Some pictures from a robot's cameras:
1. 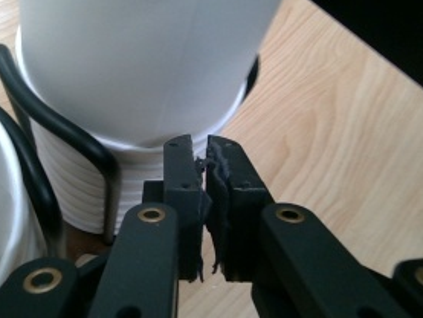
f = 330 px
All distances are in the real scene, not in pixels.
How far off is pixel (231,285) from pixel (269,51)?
24.0 centimeters
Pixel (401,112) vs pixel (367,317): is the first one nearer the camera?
Nope
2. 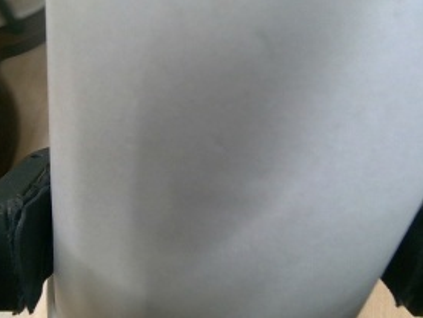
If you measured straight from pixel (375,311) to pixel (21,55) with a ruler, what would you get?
23.3 centimeters
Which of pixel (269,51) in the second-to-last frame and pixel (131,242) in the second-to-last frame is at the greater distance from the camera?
Pixel (269,51) in the second-to-last frame
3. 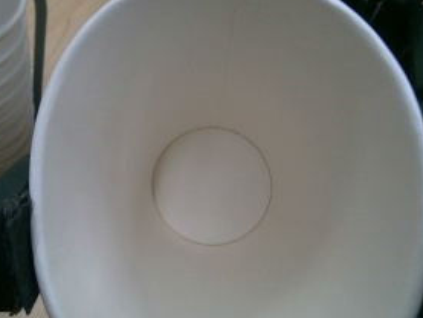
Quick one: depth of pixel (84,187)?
8.4 centimeters
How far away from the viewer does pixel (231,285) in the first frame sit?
22.6 centimeters
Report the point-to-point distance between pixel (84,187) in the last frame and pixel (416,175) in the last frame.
7.5 centimeters
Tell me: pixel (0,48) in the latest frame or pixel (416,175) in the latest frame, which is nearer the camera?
Pixel (416,175) in the latest frame
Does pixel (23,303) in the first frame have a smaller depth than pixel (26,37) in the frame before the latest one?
Yep
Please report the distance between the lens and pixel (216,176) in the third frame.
14.4 centimeters
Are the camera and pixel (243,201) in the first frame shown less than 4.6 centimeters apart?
Nope
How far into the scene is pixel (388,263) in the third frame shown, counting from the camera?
7.4 centimeters
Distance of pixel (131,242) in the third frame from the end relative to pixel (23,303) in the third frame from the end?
2.1 centimeters
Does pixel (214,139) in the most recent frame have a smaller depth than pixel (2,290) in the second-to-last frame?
Nope
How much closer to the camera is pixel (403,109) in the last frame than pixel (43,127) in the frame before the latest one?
9.4 centimeters
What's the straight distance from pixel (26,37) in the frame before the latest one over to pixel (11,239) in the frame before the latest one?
14.9 centimeters
